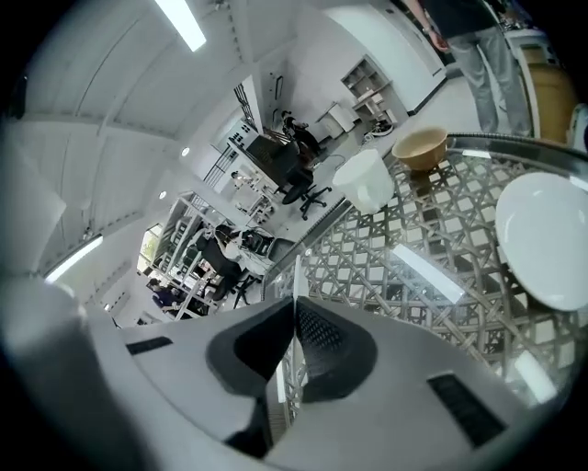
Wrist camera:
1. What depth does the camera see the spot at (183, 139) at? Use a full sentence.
The distance between the lens and the spot at (183, 139) is 1.96 meters.
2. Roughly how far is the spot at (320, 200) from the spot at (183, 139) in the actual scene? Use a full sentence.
The spot at (183, 139) lies at a distance from the spot at (320, 200) of about 2.92 meters.
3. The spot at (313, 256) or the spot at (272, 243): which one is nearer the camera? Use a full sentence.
Looking at the spot at (313, 256) and the spot at (272, 243), what sits nearer the lens is the spot at (313, 256).
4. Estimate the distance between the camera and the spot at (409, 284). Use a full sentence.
The scene depth at the spot at (409, 284) is 0.14 meters.
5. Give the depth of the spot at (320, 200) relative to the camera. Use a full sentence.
In camera coordinates, the spot at (320, 200) has a depth of 2.28 meters.
